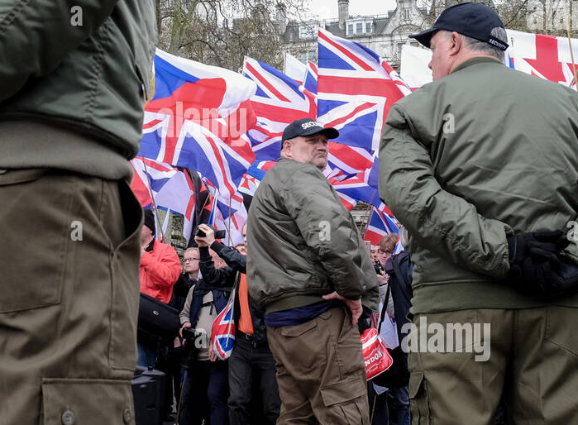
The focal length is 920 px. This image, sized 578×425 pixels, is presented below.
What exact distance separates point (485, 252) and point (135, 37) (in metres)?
1.80

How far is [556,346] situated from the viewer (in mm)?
3291

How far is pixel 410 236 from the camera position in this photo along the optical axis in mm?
3480

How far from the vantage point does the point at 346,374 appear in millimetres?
5401

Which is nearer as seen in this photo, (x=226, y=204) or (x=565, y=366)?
(x=565, y=366)

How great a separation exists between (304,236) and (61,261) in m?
3.94

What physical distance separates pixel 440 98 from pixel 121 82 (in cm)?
208

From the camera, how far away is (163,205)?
12594 mm

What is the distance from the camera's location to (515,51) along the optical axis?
10.2 meters

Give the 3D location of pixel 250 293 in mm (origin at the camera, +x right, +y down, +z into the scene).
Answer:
(-236, 500, 5702)

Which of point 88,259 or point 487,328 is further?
point 487,328

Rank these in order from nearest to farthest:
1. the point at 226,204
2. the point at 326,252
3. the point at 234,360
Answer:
the point at 326,252, the point at 234,360, the point at 226,204

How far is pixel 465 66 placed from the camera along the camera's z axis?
378 centimetres

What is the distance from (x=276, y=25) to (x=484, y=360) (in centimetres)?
2541

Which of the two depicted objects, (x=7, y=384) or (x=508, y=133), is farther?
(x=508, y=133)

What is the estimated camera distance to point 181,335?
9.73 m

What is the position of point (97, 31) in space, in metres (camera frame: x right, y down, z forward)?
(-0.36, -0.35, 1.72)

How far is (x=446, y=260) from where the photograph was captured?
3441 mm

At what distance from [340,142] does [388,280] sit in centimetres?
193

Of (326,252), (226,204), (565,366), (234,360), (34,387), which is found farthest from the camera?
(226,204)

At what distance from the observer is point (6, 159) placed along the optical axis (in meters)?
1.59

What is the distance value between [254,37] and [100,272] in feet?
87.4

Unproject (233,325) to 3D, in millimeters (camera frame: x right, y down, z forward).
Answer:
(-529, 1068, 8786)
